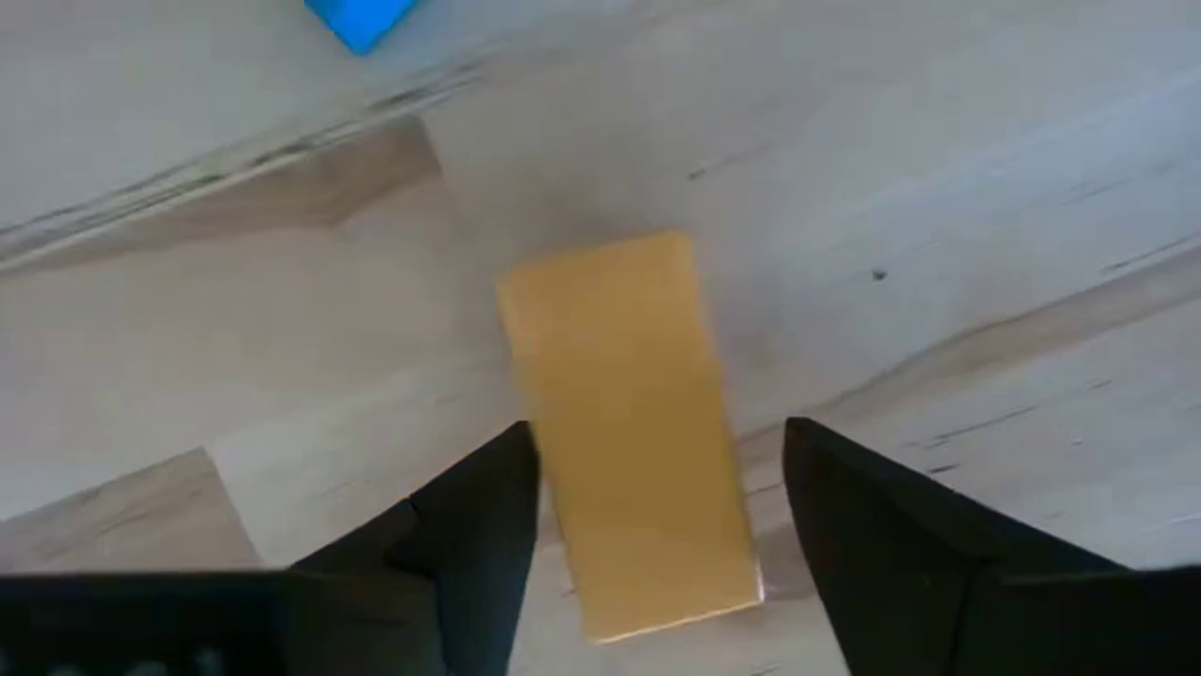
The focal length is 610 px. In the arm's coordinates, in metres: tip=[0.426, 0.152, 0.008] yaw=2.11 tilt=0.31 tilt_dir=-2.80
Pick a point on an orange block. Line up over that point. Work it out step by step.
Orange block: at (627, 432)
Going straight down, the gripper lands at: (671, 443)
Error right in the picture ~ -0.009 m
Error up in the picture ~ 0.004 m
Picture right, in the arm's axes = (cos(yaw), sin(yaw)) = (cos(2.11), sin(2.11)) = (-0.513, 0.858)
Picture up, in the arm's axes = (-sin(yaw), cos(yaw)) = (-0.858, -0.513)
Move = error right * picture right + error up * picture up = -0.009 * (-0.513, 0.858) + 0.004 * (-0.858, -0.513) = (0.001, -0.010) m
New position = tip + move = (0.426, 0.152) + (0.001, -0.010) = (0.427, 0.142) m
Distance to move = sqrt(0.001**2 + (-0.010)**2) = 0.010 m
Lined up to begin with (within 0.02 m)? 0.010 < 0.02, so yes
